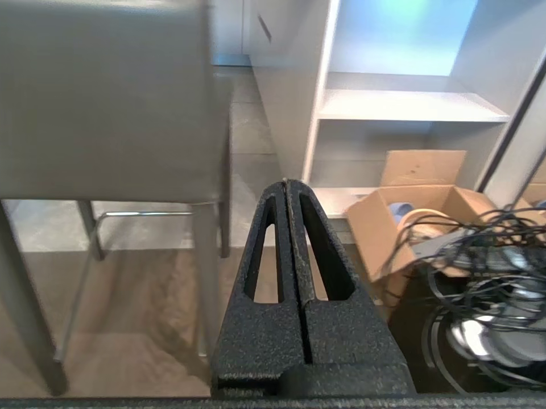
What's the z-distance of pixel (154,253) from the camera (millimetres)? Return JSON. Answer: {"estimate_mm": 1140}
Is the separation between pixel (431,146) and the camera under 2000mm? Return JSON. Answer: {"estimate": true}
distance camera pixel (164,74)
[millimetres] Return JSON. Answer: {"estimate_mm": 401}
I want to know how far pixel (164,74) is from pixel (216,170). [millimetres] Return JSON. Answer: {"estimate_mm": 140}
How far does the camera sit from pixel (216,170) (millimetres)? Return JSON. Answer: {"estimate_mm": 491}
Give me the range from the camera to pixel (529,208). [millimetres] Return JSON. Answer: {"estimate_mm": 1098}
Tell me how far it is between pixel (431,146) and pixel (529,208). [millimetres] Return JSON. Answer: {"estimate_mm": 414}
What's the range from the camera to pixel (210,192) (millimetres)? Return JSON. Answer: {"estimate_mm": 505}
